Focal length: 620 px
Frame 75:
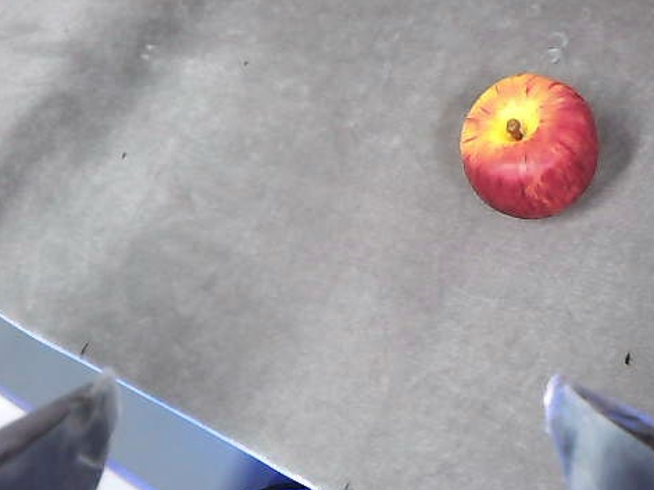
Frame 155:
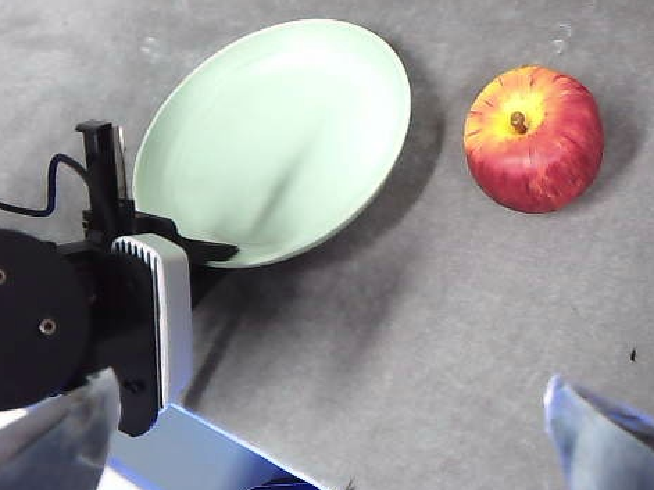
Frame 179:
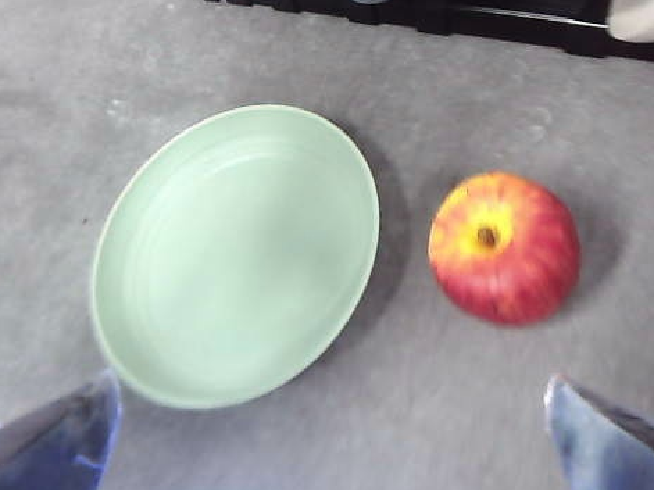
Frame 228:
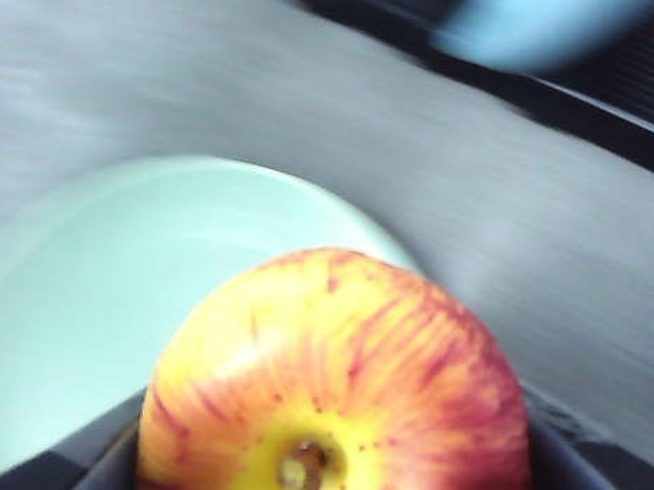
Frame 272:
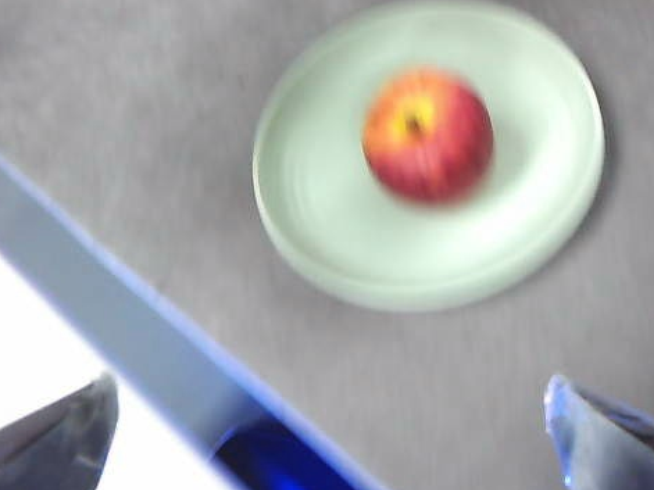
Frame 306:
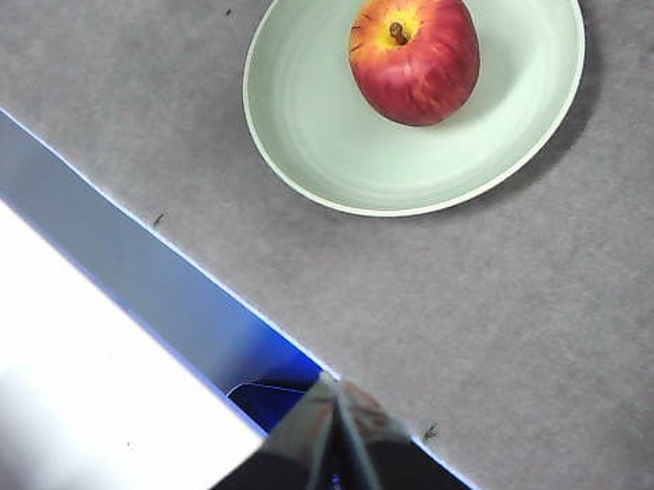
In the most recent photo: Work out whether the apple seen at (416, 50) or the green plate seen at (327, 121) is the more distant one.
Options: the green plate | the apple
the green plate
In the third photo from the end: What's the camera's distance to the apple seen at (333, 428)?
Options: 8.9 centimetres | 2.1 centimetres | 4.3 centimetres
8.9 centimetres
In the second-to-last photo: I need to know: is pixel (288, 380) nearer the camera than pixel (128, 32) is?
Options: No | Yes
Yes
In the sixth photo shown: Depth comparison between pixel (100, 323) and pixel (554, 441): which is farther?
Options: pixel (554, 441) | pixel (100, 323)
pixel (100, 323)
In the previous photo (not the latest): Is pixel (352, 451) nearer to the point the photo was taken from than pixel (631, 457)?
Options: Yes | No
No
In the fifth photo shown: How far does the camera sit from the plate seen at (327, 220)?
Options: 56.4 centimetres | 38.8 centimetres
38.8 centimetres
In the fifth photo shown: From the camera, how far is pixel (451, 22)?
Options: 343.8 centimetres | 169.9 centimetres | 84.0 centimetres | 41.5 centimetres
41.5 centimetres
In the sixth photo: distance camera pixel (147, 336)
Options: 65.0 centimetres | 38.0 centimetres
38.0 centimetres
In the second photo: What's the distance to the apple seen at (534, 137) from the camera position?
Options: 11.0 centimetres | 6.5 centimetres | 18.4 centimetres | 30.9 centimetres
30.9 centimetres
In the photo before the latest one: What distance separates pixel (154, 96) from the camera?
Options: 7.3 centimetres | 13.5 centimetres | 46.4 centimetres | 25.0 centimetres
46.4 centimetres
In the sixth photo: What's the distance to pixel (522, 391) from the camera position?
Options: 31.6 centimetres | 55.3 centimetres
31.6 centimetres
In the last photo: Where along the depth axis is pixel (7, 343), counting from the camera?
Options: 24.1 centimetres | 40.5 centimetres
40.5 centimetres
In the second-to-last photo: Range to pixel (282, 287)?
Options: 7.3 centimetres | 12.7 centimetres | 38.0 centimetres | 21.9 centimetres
38.0 centimetres
